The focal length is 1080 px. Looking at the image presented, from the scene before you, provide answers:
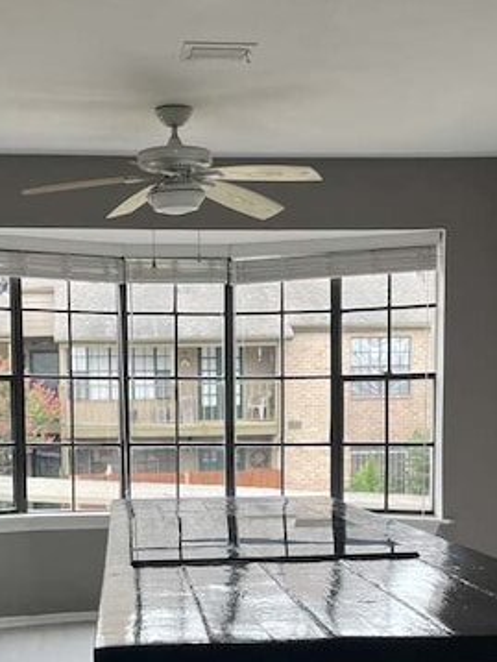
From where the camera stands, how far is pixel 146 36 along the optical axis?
161 inches

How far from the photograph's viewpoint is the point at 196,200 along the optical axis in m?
4.37

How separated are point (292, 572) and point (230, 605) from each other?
0.41 meters

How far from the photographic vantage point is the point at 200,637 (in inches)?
54.5

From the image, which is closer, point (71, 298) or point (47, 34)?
point (47, 34)

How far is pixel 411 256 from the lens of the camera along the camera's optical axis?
6.33 meters

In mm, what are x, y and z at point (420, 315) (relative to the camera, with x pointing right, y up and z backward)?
(990, 76, -6405)

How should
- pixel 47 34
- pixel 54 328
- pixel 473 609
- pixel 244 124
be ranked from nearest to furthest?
pixel 473 609 < pixel 47 34 < pixel 244 124 < pixel 54 328

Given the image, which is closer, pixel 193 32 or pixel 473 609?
pixel 473 609

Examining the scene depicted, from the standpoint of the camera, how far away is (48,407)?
6.27 metres

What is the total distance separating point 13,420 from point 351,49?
118 inches

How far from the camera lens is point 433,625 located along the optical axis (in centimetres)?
146

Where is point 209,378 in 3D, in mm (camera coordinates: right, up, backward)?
(-237, -291, -6552)

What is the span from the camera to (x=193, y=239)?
6424mm

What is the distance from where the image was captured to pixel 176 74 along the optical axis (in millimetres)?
4554

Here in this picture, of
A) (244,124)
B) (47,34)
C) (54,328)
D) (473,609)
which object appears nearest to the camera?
(473,609)

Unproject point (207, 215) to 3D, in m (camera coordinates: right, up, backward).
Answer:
(-0.23, 0.63, -6.17)

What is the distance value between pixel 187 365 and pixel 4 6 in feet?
10.2

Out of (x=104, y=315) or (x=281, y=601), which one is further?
(x=104, y=315)

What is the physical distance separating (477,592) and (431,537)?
908 millimetres

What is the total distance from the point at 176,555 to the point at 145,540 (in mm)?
303

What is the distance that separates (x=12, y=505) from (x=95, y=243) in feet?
5.26

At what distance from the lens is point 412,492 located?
20.7ft
